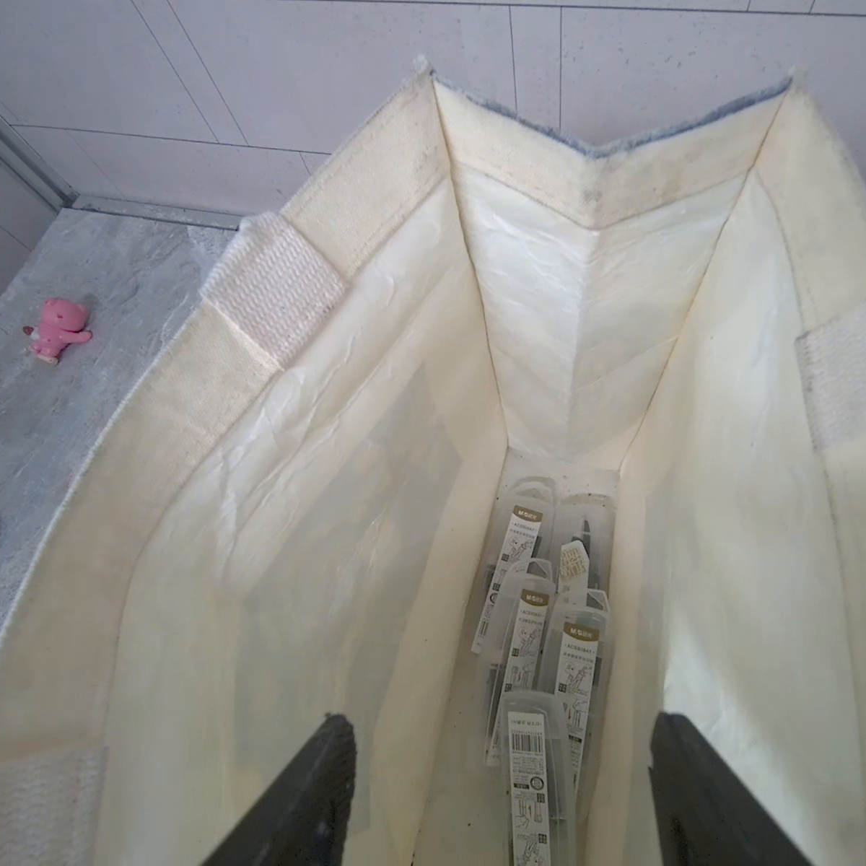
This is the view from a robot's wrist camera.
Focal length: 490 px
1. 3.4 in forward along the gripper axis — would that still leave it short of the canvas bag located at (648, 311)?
Yep
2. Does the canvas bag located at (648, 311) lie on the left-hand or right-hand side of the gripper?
Right
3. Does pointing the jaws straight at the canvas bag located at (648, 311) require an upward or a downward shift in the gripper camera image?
Up
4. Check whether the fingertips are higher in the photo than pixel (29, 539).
Nope
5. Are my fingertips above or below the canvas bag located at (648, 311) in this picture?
Below
